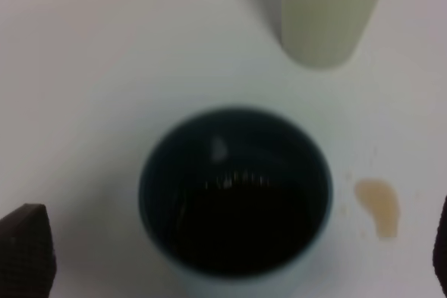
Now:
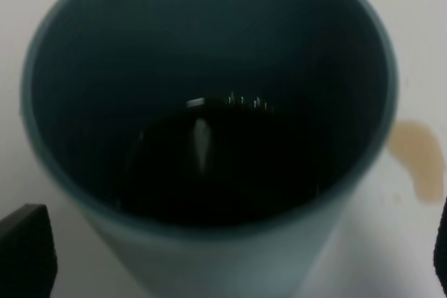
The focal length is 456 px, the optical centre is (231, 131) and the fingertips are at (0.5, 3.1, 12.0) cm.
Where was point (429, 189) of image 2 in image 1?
[387, 230]
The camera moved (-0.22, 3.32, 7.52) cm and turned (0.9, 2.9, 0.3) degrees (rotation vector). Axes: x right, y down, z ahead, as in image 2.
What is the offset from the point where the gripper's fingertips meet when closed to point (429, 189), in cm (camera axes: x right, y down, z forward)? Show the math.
Same point in image 1: (387, 230)
Lens distortion: small
Corrected for the turn = (387, 230) rotated by (-0.9, -2.9, -0.3) degrees = (363, 235)
Disparity in x = 363 − 429 = -66 px
Pixels from centre = 363 − 231 = 132 px
Depth = (focal length × move right − pixels from centre × move ahead) ÷ disparity = (456 × (-0.22) − 132 × 7.52) ÷ (-66) = (-100.32 − 992.64) ÷ (-66) = -1092.96 ÷ (-66) = 16.6 cm
Right of the camera = (x − centre x) × depth ÷ focal length = (429 − 231) × 16.6 ÷ 456 = 7.2 cm
Down from the camera = (y − centre y) × depth ÷ focal length = (189 − 131) × 16.6 ÷ 456 = 2.1 cm
From the fingertips = (right, down, depth) − fingertips = (7.2, 2.1, 16.6) − (0.5, 3.1, 12.0) = (6.7, -1.0, 4.6) cm
Between the fingers? no
